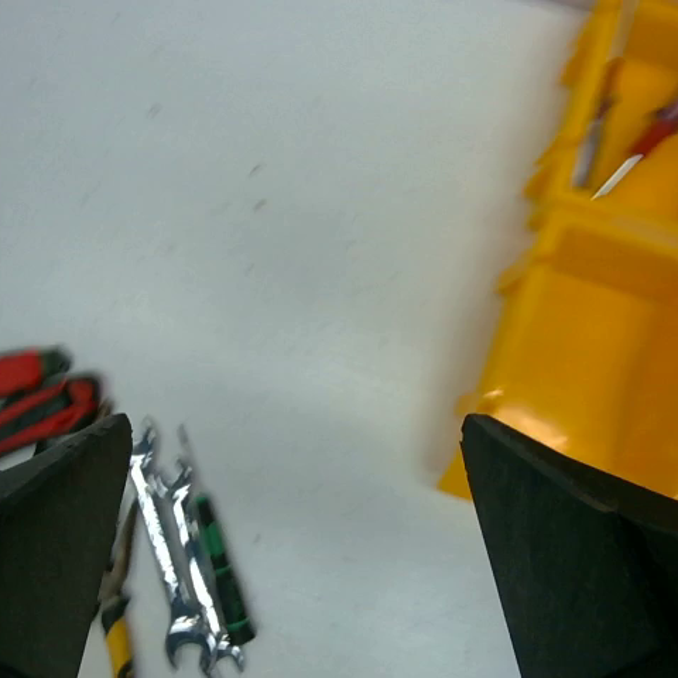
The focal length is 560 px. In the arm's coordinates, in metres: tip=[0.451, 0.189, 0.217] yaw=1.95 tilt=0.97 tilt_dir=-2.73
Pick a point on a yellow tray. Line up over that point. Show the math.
Yellow tray: at (616, 363)
Spot straight below the gripper: (315, 422)
Offset right in the picture ≈ 0.203 m
Offset up in the picture ≈ 0.036 m
Picture right, in the arm's axes = (cos(yaw), sin(yaw)) = (cos(1.95), sin(1.95)) = (-0.370, 0.929)
Picture up, in the arm's axes = (-sin(yaw), cos(yaw)) = (-0.929, -0.370)
Move = offset right · picture right + offset up · picture up = 0.203 · (-0.370, 0.929) + 0.036 · (-0.929, -0.370) = (-0.109, 0.175) m
New position = tip + move = (0.451, 0.189) + (-0.109, 0.175) = (0.342, 0.364) m
Length of the move = √((-0.109)² + 0.175²) = 0.206 m
Lined up before moving (within 0.02 m)? 0.206 ≥ 0.02, so no
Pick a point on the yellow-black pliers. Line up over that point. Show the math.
Yellow-black pliers: at (112, 599)
Spot straight below the gripper: (315, 422)
Offset right in the picture ≈ -0.134 m
Offset up in the picture ≈ -0.115 m
Picture right, in the arm's axes = (cos(yaw), sin(yaw)) = (cos(1.95), sin(1.95)) = (-0.370, 0.929)
Picture up, in the arm's axes = (-sin(yaw), cos(yaw)) = (-0.929, -0.370)
Move = offset right · picture right + offset up · picture up = -0.134 · (-0.370, 0.929) + (-0.115) · (-0.929, -0.370) = (0.156, -0.082) m
New position = tip + move = (0.451, 0.189) + (0.156, -0.082) = (0.607, 0.107) m
Length of the move = √(0.156² + (-0.082)²) = 0.176 m
Lined up before moving (within 0.02 m)? 0.176 ≥ 0.02, so no
